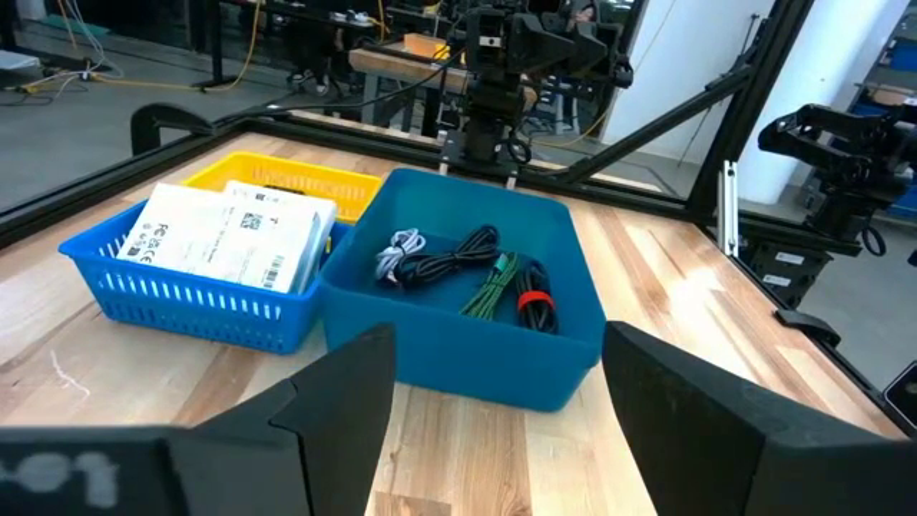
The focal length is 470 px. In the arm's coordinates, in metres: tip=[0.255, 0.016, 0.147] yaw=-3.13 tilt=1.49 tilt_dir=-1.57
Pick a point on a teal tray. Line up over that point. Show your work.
Teal tray: at (459, 353)
Going straight down, the gripper lands: below the image
Offset right in the image ≈ 0.008 m
Offset up in the image ≈ 0.147 m
Image right, in the arm's axes = (cos(yaw), sin(yaw)) = (cos(-3.13), sin(-3.13)) = (-1.000, -0.012)
Image up, in the arm's axes = (-sin(yaw), cos(yaw)) = (0.012, -1.000)
Move = offset right × image right + offset up × image up = 0.008 × (-1.000, -0.012) + 0.147 × (0.012, -1.000) = (-0.006, -0.147) m
New position = tip + move = (0.255, 0.016) + (-0.006, -0.147) = (0.249, -0.131) m
Distance to move = √((-0.006)² + (-0.147)²) = 0.147 m
Lined up to begin with (within 0.02 m)? 0.147 ≥ 0.02, so no
